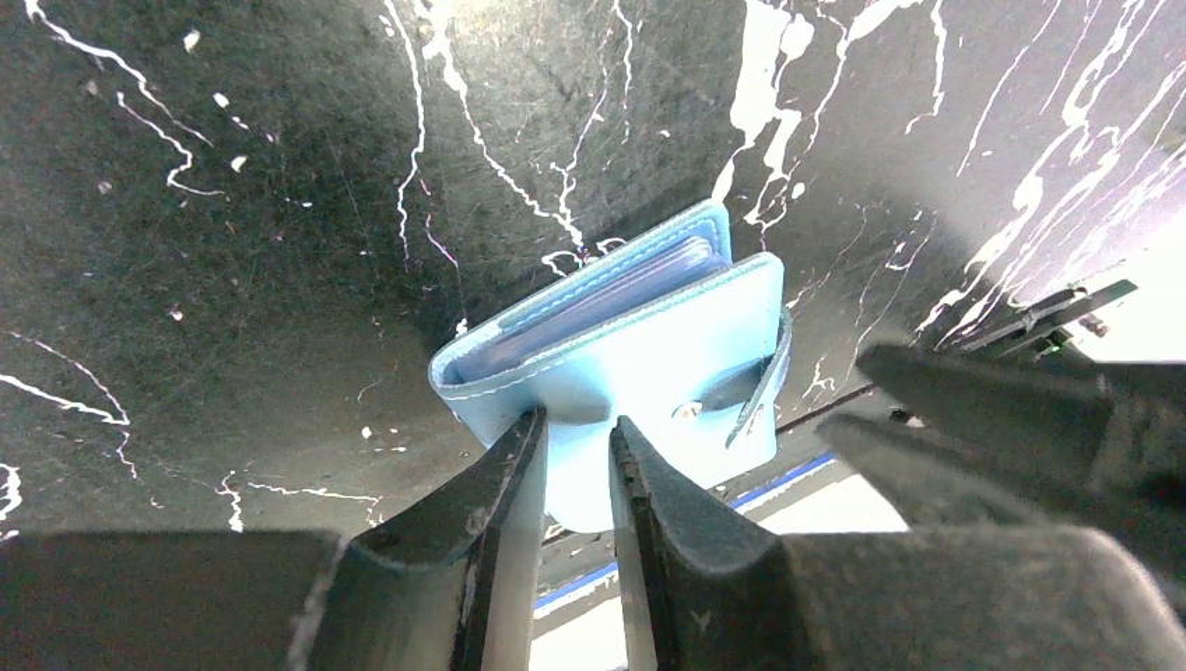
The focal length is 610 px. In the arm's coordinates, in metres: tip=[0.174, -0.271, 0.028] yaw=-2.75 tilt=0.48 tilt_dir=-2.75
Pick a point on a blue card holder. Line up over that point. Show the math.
Blue card holder: pixel (648, 341)
Where the gripper would land: (572, 413)
Gap right in the image ~ 0.016 m
Gap up in the image ~ 0.025 m
Image right, in the arm's axes = (cos(yaw), sin(yaw)) = (cos(-2.75), sin(-2.75)) = (-0.924, -0.382)
Image up, in the arm's axes = (-sin(yaw), cos(yaw)) = (0.382, -0.924)
Move = gap right * image right + gap up * image up = 0.016 * (-0.924, -0.382) + 0.025 * (0.382, -0.924) = (-0.005, -0.029) m
Goal = tip + move = (0.174, -0.271) + (-0.005, -0.029) = (0.169, -0.300) m
Length of the move = sqrt((-0.005)**2 + (-0.029)**2) = 0.029 m
Lined up to begin with (within 0.02 m)? 0.029 >= 0.02, so no
